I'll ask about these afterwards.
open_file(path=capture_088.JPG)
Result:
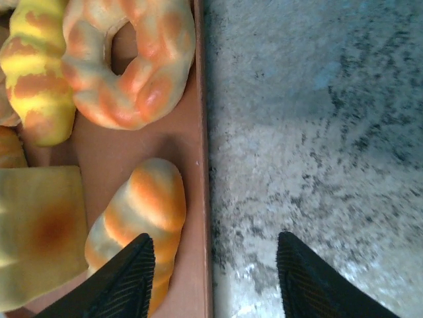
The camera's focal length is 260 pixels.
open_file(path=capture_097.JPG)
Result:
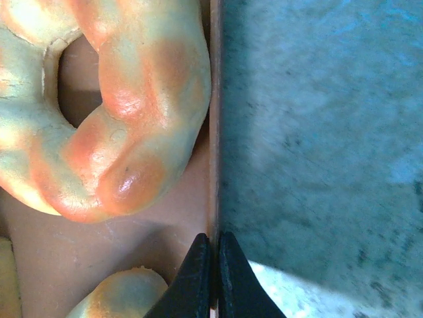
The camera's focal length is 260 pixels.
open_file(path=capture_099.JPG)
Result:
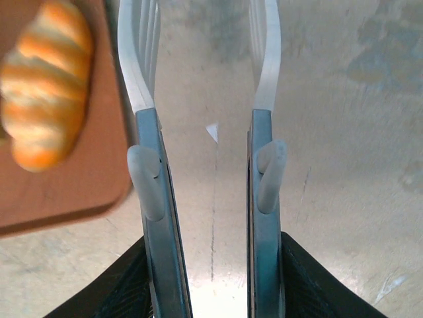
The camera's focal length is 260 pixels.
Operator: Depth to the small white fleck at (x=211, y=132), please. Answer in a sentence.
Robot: From where the picture was taken, the small white fleck at (x=211, y=132) is about 19.6 centimetres away.
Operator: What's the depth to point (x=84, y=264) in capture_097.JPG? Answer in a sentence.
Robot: The range from the camera to point (x=84, y=264) in capture_097.JPG is 13.0 centimetres.
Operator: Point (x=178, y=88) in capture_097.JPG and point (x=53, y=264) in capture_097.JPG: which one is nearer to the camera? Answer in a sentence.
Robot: Point (x=178, y=88) in capture_097.JPG and point (x=53, y=264) in capture_097.JPG differ in depth, and the closer of them is point (x=178, y=88) in capture_097.JPG.
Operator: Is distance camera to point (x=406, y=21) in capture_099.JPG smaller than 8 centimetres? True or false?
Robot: False.
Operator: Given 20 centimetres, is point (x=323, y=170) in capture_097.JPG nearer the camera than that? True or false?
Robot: True.
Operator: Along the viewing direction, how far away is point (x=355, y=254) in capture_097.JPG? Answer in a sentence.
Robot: The picture puts point (x=355, y=254) in capture_097.JPG at a depth of 8.2 centimetres.
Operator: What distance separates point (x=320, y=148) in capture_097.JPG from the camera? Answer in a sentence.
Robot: By my estimate, point (x=320, y=148) in capture_097.JPG is 8.2 centimetres from the camera.
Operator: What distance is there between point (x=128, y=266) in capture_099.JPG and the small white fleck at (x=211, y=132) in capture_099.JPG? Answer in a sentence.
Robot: The distance from point (x=128, y=266) in capture_099.JPG to the small white fleck at (x=211, y=132) in capture_099.JPG is 13.8 centimetres.
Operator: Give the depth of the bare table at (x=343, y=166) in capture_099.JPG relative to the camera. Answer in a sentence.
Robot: Along the camera's viewing axis, the bare table at (x=343, y=166) in capture_099.JPG is 17.9 centimetres out.
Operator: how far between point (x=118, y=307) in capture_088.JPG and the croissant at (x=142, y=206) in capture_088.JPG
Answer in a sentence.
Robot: Taking depth into account, point (x=118, y=307) in capture_088.JPG and the croissant at (x=142, y=206) in capture_088.JPG are 8.6 centimetres apart.
